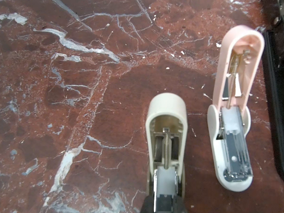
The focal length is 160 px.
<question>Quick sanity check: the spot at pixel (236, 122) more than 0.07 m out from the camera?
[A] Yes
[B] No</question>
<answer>A</answer>
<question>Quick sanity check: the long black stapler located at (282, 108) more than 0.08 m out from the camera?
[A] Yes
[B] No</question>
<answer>A</answer>
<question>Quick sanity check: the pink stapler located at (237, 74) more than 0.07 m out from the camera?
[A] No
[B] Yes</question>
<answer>B</answer>
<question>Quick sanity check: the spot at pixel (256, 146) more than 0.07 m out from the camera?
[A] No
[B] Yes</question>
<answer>B</answer>
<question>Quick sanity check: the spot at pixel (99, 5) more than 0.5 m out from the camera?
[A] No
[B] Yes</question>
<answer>A</answer>
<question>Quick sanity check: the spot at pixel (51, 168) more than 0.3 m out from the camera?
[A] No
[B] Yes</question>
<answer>A</answer>
